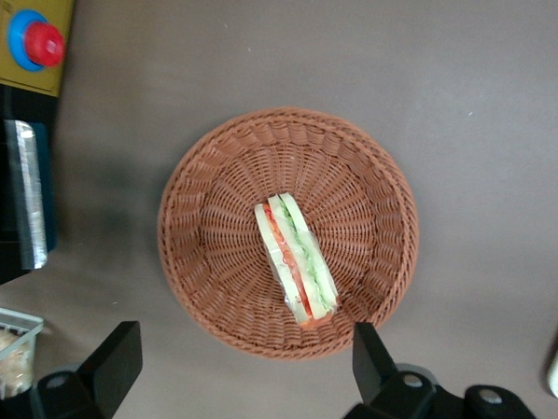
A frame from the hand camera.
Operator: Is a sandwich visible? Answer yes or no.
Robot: Yes.
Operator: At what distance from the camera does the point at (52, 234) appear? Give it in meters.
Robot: 0.448m.
